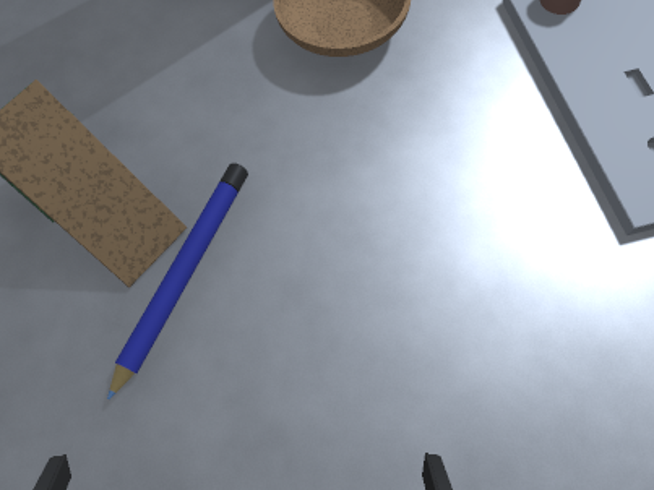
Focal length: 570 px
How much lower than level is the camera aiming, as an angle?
around 66°
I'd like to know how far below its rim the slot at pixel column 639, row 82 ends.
around 5 millimetres
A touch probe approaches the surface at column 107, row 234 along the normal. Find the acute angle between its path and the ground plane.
around 51°
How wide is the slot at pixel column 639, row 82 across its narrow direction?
around 9 millimetres
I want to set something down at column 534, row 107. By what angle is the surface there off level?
around 0°
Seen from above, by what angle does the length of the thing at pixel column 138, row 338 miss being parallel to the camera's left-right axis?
around 66°
